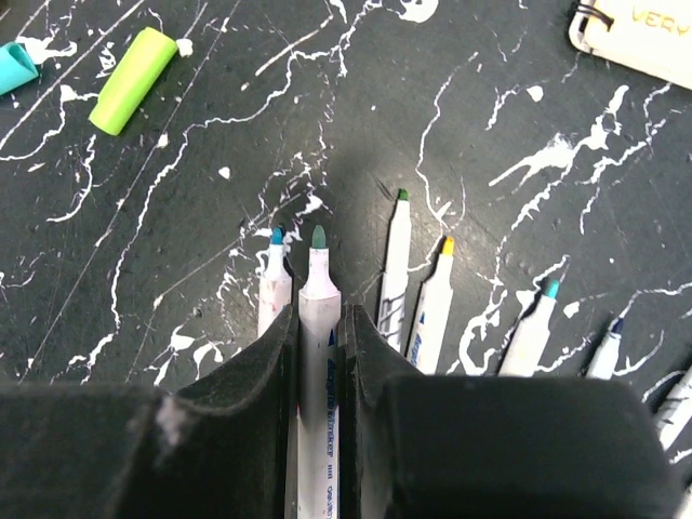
Estimate the real-world distance between the spot at pixel (671,267) and the spot at pixel (613,196). It comes to 4.1 cm.
Has the spot at pixel (221,336) got more than 38 cm of space between it and the camera? Return a boolean. False
How much distance lies between the spot at pixel (319,169) and the spot at pixel (315,23), point to point? About 5.4 cm apart.
Estimate depth: the spot at pixel (141,48). Depth: 15.0 cm.
